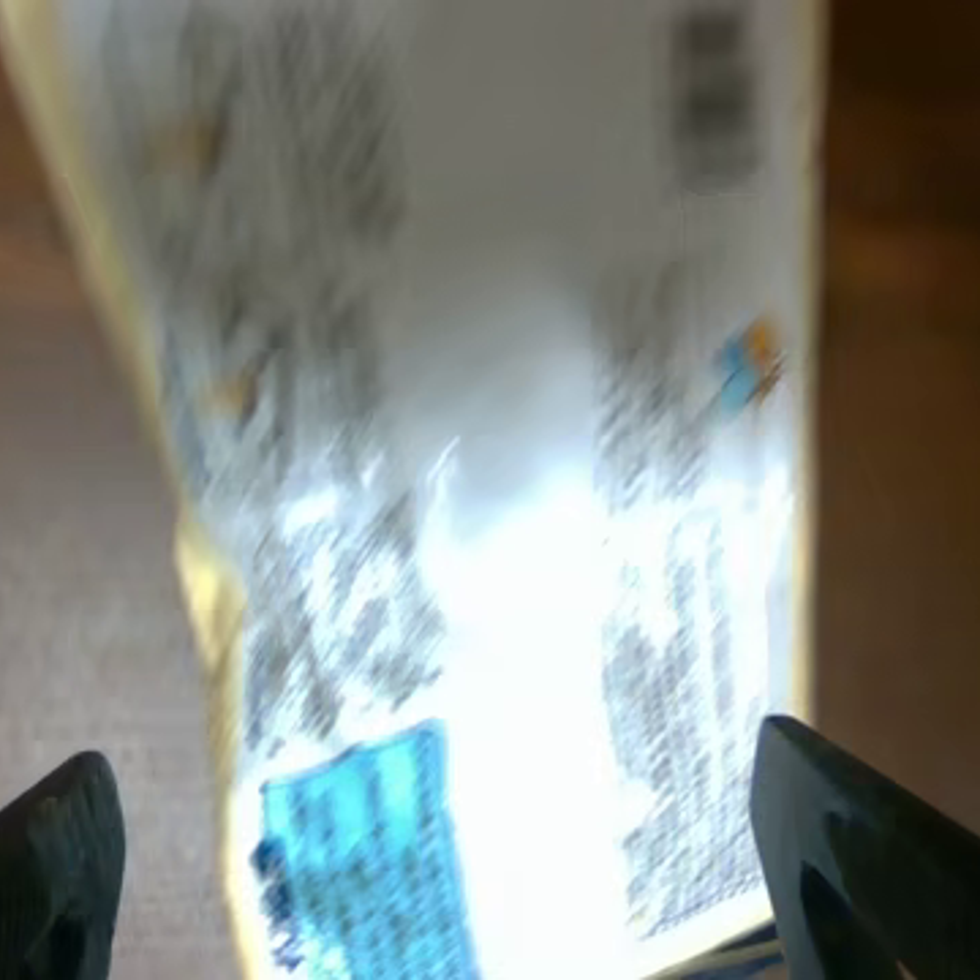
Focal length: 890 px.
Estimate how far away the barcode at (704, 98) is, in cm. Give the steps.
Physical span ~ 1.6 cm
Edge pixels: (673, 98), (755, 98)
Span in pixels = 755 - 673 = 82 px
Depth = focal length * physical span / span in pixels = 890 * 1.6 / 82 = 17.4 cm
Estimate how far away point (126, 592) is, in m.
0.171
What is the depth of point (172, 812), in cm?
18.5
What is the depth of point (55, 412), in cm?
16.0
